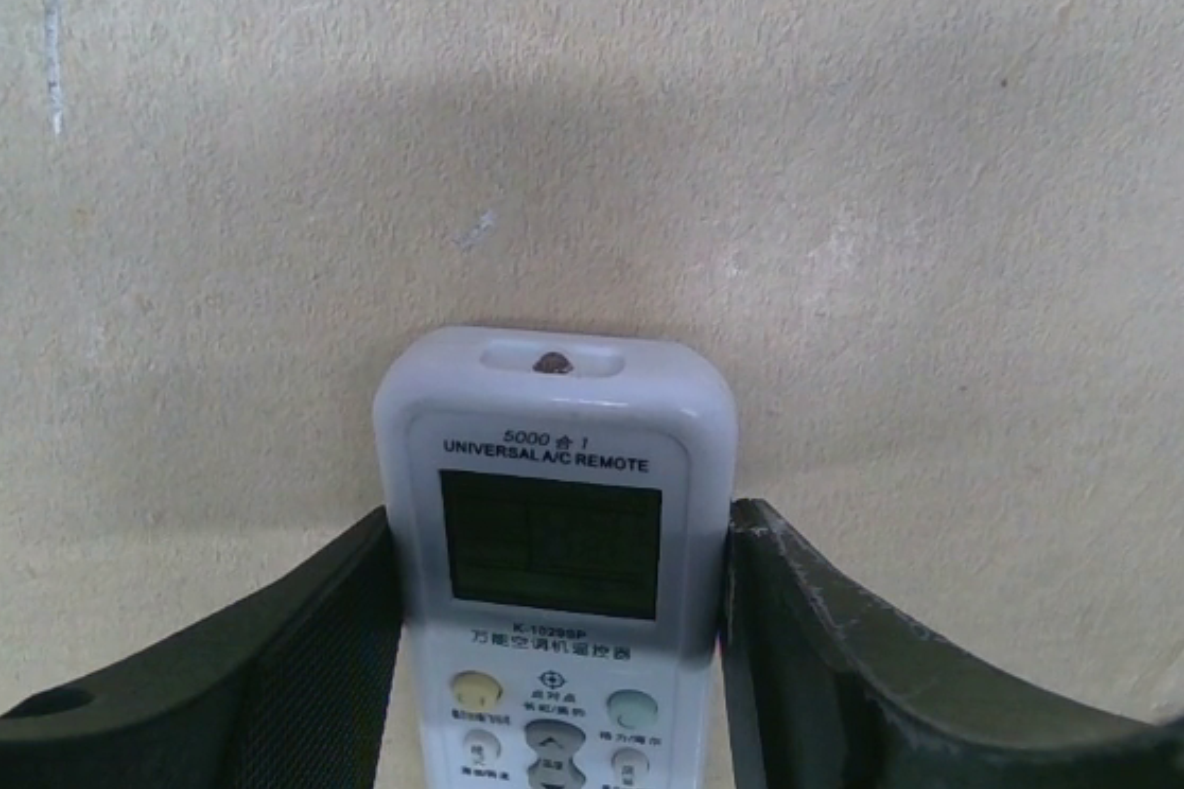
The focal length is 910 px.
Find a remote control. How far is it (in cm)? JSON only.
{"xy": [556, 435], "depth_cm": 11.9}
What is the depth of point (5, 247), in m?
0.12
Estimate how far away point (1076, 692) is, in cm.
19.9
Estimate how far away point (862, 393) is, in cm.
15.4
